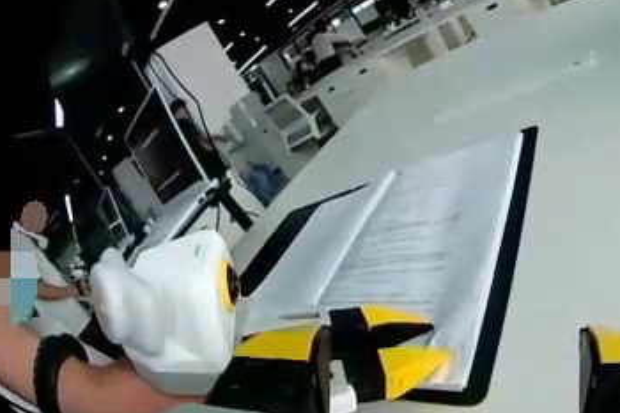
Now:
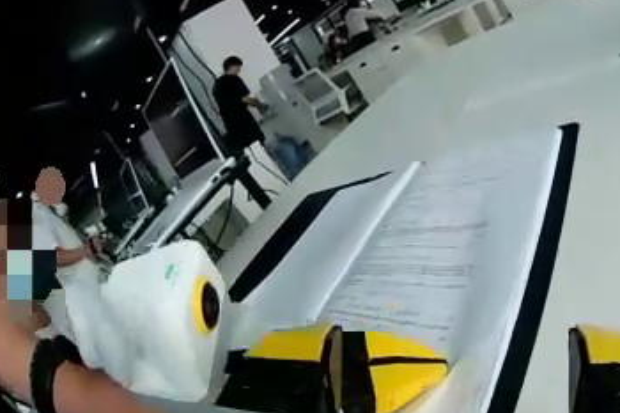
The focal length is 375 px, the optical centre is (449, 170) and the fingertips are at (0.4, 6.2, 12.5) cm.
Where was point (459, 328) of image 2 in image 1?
[442, 301]
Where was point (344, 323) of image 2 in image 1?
[341, 307]
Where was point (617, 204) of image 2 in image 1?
[572, 190]
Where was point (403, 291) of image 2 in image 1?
[389, 278]
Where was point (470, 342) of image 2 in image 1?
[452, 311]
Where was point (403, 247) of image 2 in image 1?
[386, 242]
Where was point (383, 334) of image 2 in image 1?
[377, 306]
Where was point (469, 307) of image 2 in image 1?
[449, 284]
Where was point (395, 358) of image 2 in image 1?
[390, 325]
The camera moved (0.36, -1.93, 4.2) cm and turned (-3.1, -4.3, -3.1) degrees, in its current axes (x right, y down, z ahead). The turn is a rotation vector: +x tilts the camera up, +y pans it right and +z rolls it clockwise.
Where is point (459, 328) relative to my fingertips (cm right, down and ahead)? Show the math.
Match in image 1: (442, 301)
Lens distortion: too large to triangulate
Depth by eye ≈ 21.8 cm
Right of the camera ≈ 0.7 cm
Down from the camera ≈ 9.8 cm
Offset = (right, down, depth) − fingertips = (0.7, 9.8, 21.8) − (0.4, 6.2, 12.5) = (0.3, 3.6, 9.3) cm
Is that point where the fingertips would close? no
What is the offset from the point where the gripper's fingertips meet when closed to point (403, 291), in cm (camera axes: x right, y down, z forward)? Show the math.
Match in image 1: (389, 278)
Lens distortion: small
Without the rotation = (389, 278) rotated by (3.1, 4.3, 3.1) degrees = (413, 253)
Shift in y = 253 − 291 = -38 px
Pixels from centre = 253 − 170 = 83 px
Depth = (focal length × move down − pixels from centre × move ahead) ÷ shift = (375 × (-1.93) − 83 × 4.2) ÷ (-38) = (-723.75 − 348.6) ÷ (-38) = -1072.35 ÷ (-38) = 28.2 cm
Right of the camera ≈ -3.6 cm
Down from the camera ≈ 9.5 cm
Offset = (right, down, depth) − fingertips = (-3.6, 9.5, 28.2) − (0.4, 6.2, 12.5) = (-4.0, 3.3, 15.7) cm
Is that point where the fingertips would close? no
